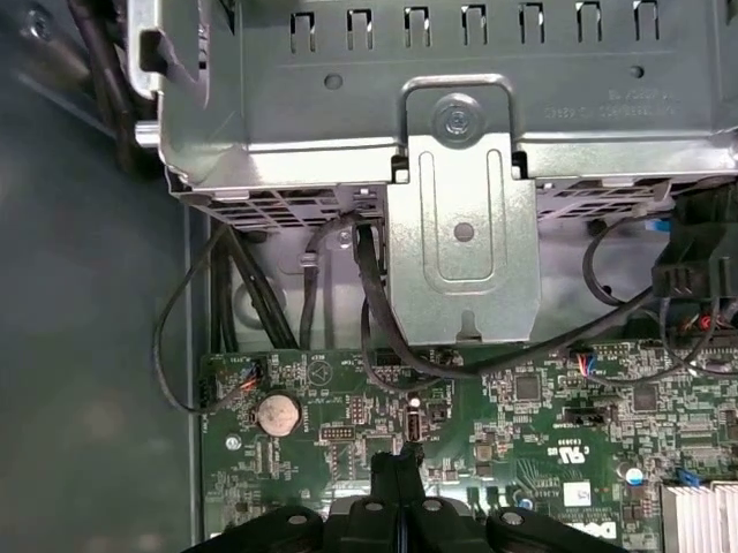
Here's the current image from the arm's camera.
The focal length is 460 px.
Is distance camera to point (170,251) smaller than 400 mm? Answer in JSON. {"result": true}
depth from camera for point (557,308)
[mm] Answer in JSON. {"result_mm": 242}
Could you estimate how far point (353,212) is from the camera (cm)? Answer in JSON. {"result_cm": 19.1}
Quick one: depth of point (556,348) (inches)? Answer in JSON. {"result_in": 8.6}
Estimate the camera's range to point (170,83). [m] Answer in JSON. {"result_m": 0.094}
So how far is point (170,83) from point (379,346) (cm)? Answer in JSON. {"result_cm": 16.7}
